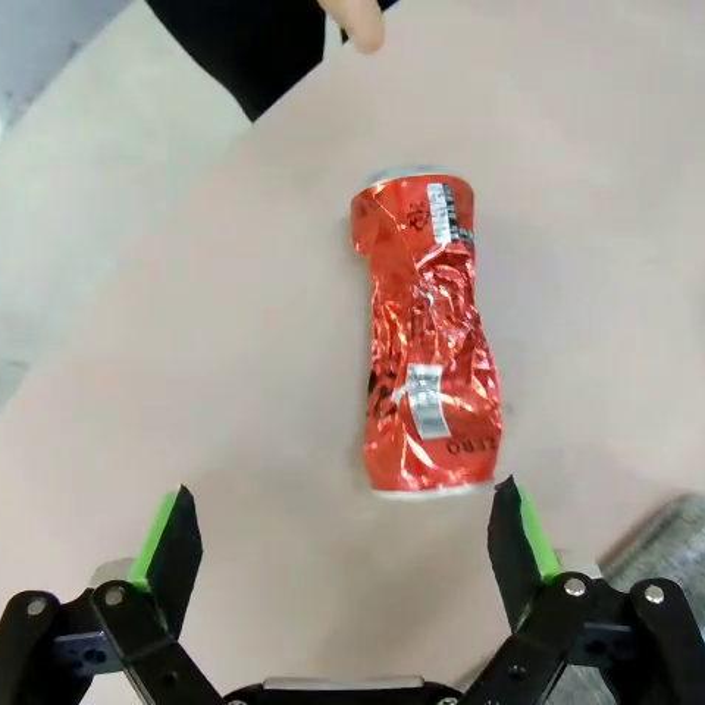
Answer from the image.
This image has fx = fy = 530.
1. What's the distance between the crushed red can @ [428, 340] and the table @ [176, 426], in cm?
Close to 13.0 cm.
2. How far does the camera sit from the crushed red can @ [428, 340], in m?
Roughly 0.195 m.
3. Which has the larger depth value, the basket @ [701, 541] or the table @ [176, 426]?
The table is farther.
